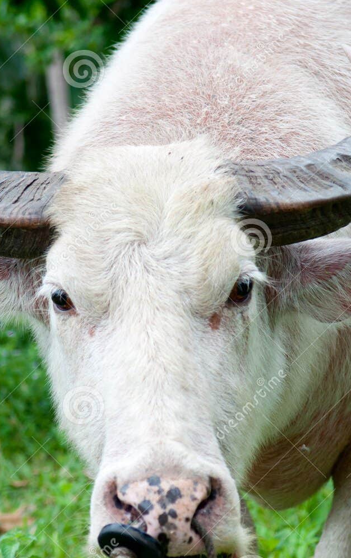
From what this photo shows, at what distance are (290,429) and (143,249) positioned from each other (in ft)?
3.99

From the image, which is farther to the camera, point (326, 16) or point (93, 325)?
point (326, 16)

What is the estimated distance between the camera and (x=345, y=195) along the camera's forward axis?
263cm

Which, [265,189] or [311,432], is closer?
[265,189]

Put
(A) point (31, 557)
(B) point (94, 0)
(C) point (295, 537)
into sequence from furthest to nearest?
(B) point (94, 0) → (C) point (295, 537) → (A) point (31, 557)

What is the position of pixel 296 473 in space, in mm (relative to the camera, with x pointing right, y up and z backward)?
(478, -769, -3577)

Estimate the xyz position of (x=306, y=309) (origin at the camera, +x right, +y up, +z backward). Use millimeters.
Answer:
(440, -103, -3060)

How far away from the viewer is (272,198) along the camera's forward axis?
266 cm

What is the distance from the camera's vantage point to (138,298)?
2460mm

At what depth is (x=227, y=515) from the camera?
221 centimetres

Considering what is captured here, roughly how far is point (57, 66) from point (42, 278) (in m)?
22.6

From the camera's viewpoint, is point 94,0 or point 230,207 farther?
point 94,0

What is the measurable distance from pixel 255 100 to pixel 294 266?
636mm

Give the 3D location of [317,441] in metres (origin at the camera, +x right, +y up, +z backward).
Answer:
(0.54, -0.63, -3.49)

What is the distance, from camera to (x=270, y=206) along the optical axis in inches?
105

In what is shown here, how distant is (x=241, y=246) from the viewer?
2630 mm

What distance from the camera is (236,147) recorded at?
119 inches

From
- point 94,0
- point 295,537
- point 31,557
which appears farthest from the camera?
point 94,0

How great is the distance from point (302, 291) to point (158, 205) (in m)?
0.65

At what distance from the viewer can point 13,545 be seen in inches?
124

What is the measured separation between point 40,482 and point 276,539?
1814 mm

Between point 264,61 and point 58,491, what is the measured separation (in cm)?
293

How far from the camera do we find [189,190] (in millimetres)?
2658
